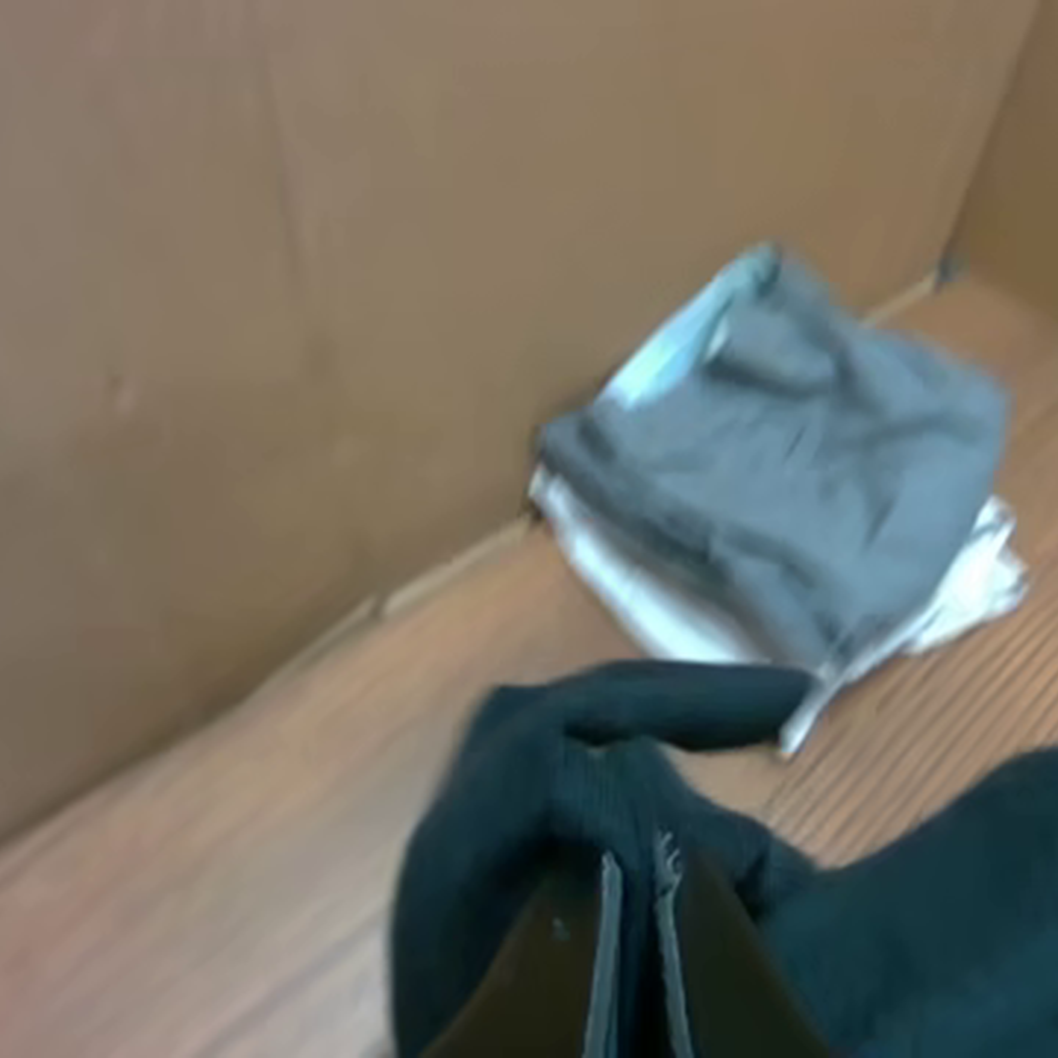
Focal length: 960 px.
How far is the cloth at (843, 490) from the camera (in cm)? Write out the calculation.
True span ~ 25.4 cm
Endpoints: (665, 354), (948, 570)
Apparent span = sqrt((948 - 665)**2 + (570 - 354)**2) = 356 px
Depth = focal length * true span / apparent span = 960 * 25.4 / 356 = 68.5 cm
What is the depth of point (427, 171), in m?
0.47
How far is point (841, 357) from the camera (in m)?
0.70
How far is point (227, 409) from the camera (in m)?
0.47
